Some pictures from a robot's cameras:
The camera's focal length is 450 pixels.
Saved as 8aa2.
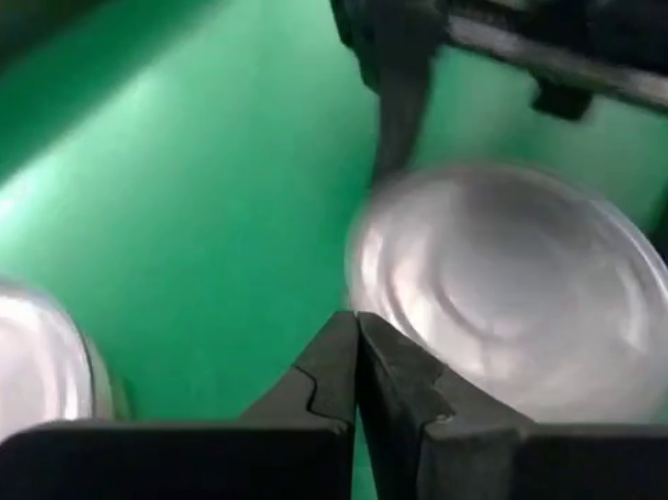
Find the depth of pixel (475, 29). The z-distance from the camera to pixel (475, 29) is 140 mm.
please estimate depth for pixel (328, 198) The distance between the lens and pixel (328, 198) is 179 mm.
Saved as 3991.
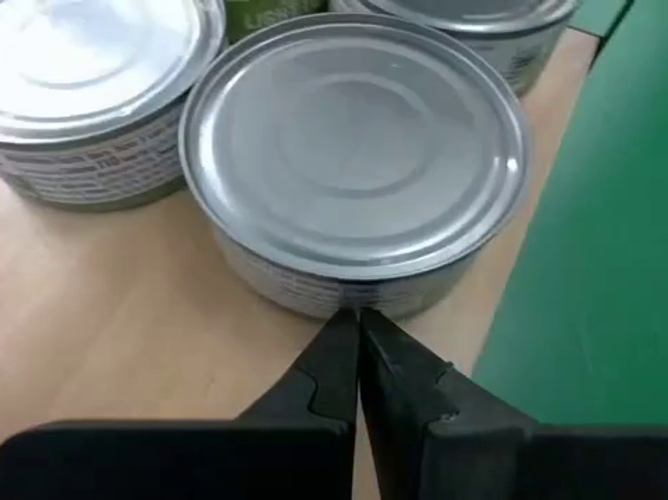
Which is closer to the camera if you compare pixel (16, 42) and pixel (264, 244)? Of pixel (16, 42) and pixel (264, 244), the shallower in depth is pixel (264, 244).
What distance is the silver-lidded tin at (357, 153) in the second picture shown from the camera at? The silver-lidded tin at (357, 153) in the second picture shown has a depth from the camera of 109 mm.
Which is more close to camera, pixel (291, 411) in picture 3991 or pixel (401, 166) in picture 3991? Pixel (291, 411) in picture 3991 and pixel (401, 166) in picture 3991 differ in depth, and the closer of them is pixel (291, 411) in picture 3991.
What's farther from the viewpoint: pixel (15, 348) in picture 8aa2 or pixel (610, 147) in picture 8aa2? Comparing pixel (610, 147) in picture 8aa2 and pixel (15, 348) in picture 8aa2, the more distant object is pixel (610, 147) in picture 8aa2.
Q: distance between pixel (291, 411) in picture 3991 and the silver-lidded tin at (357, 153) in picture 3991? The silver-lidded tin at (357, 153) in picture 3991 lies at a distance from pixel (291, 411) in picture 3991 of about 67 mm.
